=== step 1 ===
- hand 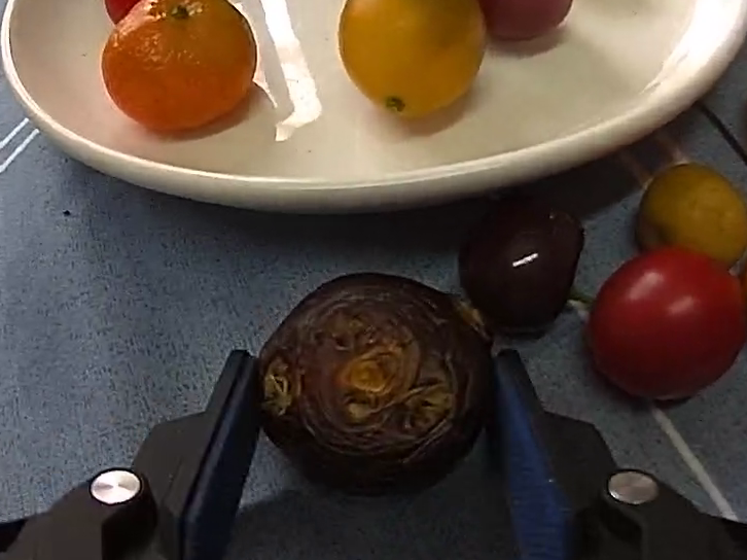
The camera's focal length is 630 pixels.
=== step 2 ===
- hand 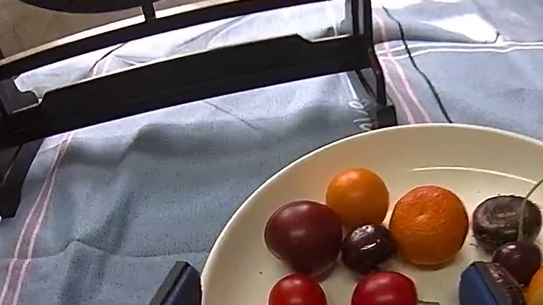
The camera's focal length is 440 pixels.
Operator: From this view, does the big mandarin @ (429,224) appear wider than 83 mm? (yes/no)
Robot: no
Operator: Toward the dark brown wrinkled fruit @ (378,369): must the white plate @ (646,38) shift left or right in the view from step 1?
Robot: left
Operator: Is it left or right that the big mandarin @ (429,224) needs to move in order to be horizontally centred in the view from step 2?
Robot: left
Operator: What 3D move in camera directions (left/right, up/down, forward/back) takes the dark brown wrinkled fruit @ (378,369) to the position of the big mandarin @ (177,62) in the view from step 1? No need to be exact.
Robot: 51 mm left, 65 mm up, 46 mm forward
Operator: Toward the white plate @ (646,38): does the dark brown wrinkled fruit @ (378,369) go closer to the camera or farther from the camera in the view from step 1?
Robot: farther
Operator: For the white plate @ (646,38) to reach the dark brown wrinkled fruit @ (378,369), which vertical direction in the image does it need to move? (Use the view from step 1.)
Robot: down
